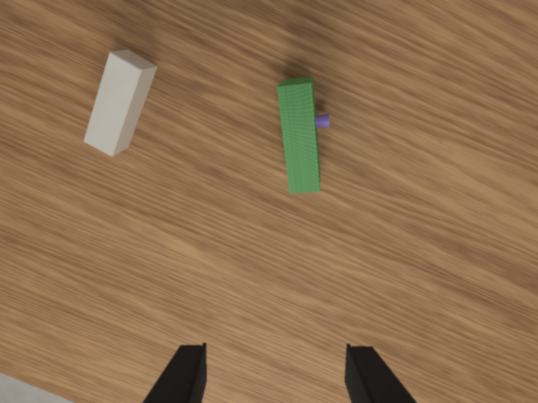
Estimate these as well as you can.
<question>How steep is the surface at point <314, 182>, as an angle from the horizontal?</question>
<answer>approx. 0 deg</answer>
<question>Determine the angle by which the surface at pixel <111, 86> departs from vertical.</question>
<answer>approx. 90 deg</answer>
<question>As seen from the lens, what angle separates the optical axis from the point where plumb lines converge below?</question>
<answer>approx. 26 deg</answer>
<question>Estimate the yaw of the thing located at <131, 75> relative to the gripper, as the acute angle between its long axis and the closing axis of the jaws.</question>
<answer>approx. 63 deg</answer>
